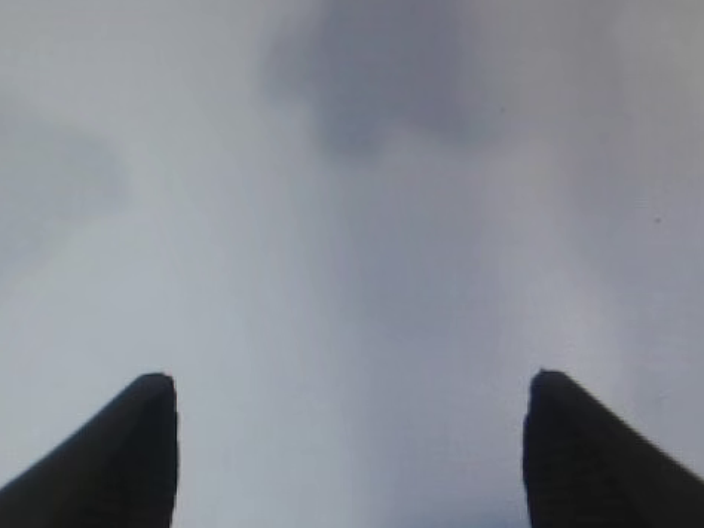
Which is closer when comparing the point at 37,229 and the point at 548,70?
the point at 37,229

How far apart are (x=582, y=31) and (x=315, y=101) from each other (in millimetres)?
112

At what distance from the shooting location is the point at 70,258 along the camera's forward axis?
268mm

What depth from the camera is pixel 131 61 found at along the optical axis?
265 millimetres

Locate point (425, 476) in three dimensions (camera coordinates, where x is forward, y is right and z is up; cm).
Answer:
(30.0, 3.0, -8.5)

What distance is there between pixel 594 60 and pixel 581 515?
23.7cm

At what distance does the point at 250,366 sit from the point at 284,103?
0.334 feet

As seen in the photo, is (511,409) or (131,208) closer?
(131,208)

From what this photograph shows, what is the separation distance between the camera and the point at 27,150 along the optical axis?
0.859ft

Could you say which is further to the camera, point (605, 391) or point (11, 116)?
point (605, 391)

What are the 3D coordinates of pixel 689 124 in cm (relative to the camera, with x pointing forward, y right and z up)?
(30.3, 13.9, 5.8)

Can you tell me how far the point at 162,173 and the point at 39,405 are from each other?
0.317ft

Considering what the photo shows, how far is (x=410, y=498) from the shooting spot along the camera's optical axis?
0.983 ft

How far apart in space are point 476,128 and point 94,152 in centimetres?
14.6

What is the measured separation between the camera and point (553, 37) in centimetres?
29.0

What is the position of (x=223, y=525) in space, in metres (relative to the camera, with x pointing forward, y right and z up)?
(0.288, -0.050, -0.101)

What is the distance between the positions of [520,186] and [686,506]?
0.730 ft

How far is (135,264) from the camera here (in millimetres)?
272

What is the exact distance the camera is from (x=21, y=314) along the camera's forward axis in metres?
0.267

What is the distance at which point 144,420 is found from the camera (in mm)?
102

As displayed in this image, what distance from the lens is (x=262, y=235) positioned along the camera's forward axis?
27.9 centimetres
